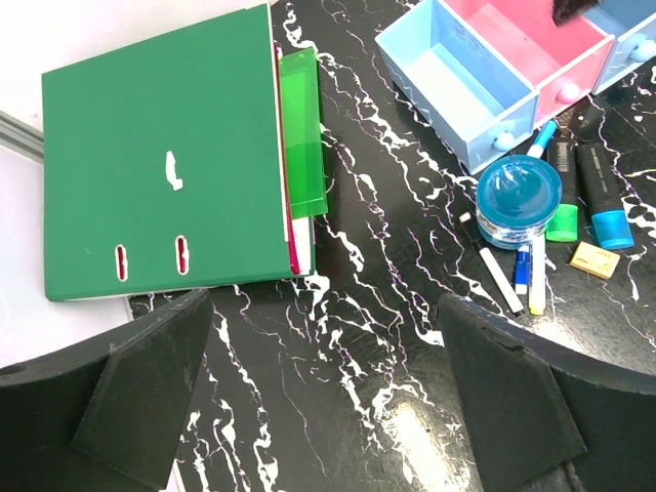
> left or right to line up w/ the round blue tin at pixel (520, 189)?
Right
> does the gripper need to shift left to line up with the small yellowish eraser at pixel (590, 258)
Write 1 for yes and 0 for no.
0
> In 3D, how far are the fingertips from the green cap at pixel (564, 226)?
31.3 centimetres
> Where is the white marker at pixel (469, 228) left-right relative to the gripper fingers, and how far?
Right by 14.5 centimetres
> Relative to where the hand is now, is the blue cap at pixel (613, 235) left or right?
Right
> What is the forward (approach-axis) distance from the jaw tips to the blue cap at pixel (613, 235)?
15.8 centimetres
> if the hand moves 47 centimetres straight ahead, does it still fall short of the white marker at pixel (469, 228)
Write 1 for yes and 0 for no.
0
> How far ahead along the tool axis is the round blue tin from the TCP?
15.4 centimetres
